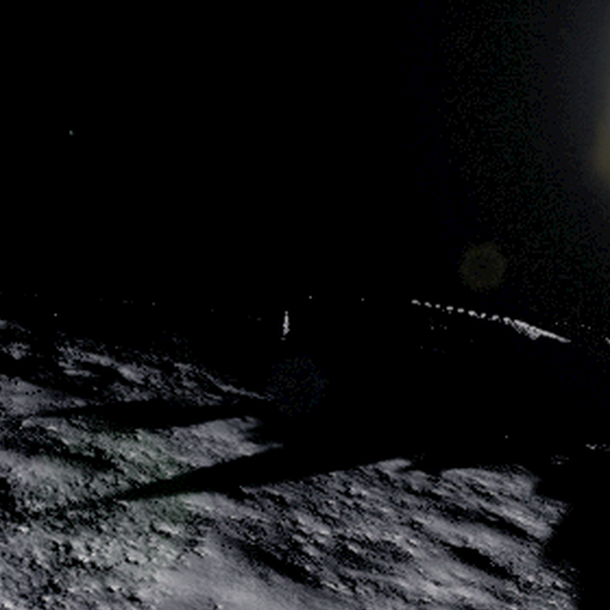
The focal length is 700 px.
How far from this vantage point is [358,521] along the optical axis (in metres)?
6.50

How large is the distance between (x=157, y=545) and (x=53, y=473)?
1498mm

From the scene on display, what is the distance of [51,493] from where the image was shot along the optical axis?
5994 millimetres

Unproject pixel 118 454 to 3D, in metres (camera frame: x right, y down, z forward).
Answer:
(-1.76, 1.49, 7.12)

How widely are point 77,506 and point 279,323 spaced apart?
7582mm

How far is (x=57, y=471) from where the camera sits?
254 inches

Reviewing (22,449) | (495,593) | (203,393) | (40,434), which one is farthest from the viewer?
(203,393)

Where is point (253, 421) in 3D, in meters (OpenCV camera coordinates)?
(-0.59, 1.54, 9.08)

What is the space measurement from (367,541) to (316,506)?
74cm

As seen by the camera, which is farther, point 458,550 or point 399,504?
point 399,504

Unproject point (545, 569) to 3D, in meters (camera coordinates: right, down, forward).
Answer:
(2.25, 2.48, 6.14)

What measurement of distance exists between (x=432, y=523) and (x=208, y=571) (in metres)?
2.62

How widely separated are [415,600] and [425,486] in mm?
2784

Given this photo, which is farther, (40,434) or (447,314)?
(447,314)

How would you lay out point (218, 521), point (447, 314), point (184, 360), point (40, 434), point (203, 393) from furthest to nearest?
point (447, 314) > point (184, 360) > point (203, 393) > point (40, 434) > point (218, 521)

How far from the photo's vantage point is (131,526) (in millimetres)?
5653

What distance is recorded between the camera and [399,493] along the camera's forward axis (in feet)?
24.4

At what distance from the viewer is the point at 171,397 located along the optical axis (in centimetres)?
944

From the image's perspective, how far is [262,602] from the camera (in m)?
4.65

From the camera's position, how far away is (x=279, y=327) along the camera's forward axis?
520 inches

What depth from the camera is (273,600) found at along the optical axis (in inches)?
185

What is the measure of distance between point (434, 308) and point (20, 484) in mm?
17019

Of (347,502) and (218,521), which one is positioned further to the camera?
(347,502)
